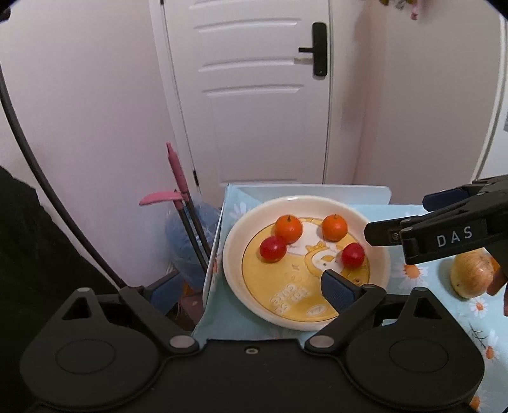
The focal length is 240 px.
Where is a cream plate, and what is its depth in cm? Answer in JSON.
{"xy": [283, 291], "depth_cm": 26.1}
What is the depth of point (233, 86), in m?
1.014
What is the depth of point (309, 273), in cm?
27.7
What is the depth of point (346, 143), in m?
1.170
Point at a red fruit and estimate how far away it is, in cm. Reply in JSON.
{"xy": [272, 248], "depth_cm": 28.1}
